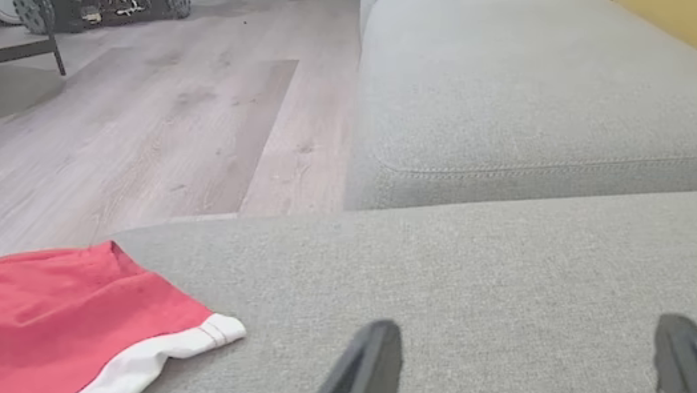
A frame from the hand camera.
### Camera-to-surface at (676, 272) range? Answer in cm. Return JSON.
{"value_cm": 36.2}

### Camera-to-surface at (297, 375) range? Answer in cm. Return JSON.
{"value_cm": 33.5}

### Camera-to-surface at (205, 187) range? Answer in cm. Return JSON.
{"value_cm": 154.2}

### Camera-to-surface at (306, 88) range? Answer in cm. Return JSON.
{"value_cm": 219.4}

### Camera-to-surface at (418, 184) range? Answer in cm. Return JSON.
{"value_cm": 67.2}

